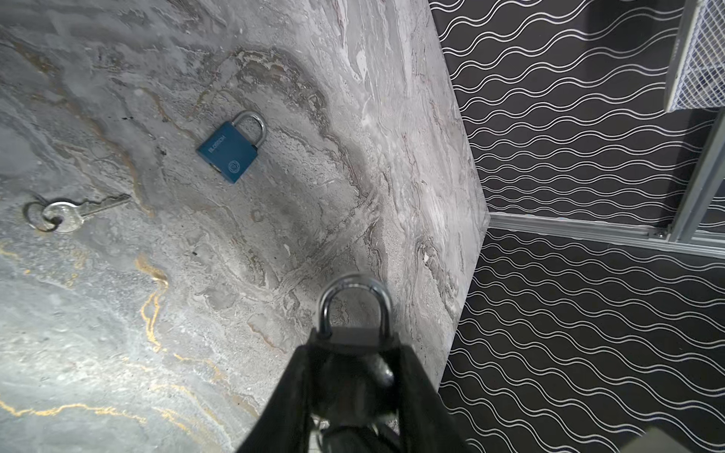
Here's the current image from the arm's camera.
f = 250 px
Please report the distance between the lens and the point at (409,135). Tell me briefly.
43.9 cm from the camera.
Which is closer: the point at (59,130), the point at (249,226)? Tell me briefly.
The point at (59,130) is nearer the lens.
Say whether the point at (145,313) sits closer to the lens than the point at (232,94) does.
yes
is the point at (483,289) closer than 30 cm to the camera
no
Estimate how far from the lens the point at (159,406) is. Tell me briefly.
Approximately 20.7 cm.
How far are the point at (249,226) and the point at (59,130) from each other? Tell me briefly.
Around 13.6 cm, point to point.
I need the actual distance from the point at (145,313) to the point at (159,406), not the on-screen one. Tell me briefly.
roughly 7.7 cm
